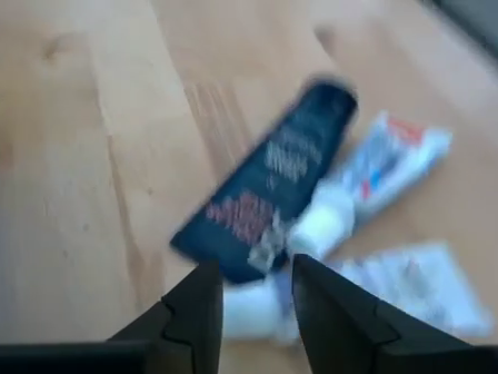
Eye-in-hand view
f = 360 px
Q1. If the image were rotated 180 degrees in its own plane, which side of the dark tube at <269, 184> would the plain white tube at <408, 288> be on, left or right?
A1. left

Q2. Which side should I shove the plain white tube at <408, 288> from, right or left, so it slides out of the frame across the closer side edge?
A2. left

Q3. If the screen darkens row by row starting at the top, which of the dark tube at <269, 184> or the plain white tube at <408, 288> goes dark first?
A3. the dark tube

Q4. After rotating the image 180 degrees, would the dark tube at <269, 184> be shown lower than the plain white tube at <408, 288>?
A4. yes

